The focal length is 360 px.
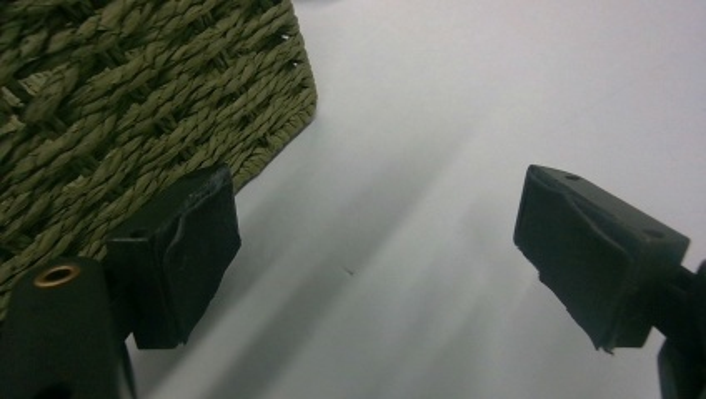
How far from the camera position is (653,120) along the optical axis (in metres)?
0.15

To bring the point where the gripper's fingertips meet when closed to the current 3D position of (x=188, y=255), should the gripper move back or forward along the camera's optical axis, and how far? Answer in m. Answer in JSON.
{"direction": "back", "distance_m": 0.031}

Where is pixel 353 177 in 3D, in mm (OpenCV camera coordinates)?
(0, -9, 150)

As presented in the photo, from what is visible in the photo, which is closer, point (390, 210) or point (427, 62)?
point (390, 210)

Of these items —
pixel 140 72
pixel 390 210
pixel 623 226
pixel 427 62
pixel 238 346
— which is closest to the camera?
pixel 623 226

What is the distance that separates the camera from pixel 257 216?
145 millimetres

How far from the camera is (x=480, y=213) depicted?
0.14 m

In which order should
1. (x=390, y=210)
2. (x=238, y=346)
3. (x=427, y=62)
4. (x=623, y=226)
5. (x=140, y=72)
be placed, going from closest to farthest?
(x=623, y=226)
(x=140, y=72)
(x=238, y=346)
(x=390, y=210)
(x=427, y=62)

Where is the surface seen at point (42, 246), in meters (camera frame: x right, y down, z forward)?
(-0.084, 0.013, 0.096)

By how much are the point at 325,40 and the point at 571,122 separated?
0.13m

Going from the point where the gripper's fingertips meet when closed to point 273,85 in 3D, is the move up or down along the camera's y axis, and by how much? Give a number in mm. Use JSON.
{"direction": "up", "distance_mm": 39}

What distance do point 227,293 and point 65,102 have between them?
7.5 cm

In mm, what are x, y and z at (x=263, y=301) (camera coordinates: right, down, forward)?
(-31, 36, 127)

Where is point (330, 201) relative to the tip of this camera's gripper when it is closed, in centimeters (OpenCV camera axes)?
(-1.4, 0.6, 3.7)

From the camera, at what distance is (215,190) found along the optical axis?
0.291 ft

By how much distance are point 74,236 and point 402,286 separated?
0.10m

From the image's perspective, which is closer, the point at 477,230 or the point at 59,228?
the point at 59,228

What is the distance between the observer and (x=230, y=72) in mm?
120

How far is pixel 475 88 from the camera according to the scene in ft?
0.55

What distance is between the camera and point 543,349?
0.11 m

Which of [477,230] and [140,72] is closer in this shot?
[140,72]

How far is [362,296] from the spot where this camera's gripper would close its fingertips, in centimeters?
4.2

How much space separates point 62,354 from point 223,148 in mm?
92

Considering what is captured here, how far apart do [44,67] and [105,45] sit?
0.01m

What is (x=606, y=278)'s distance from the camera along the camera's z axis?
0.234ft

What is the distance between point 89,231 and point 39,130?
0.03 metres

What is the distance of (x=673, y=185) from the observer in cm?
13.4
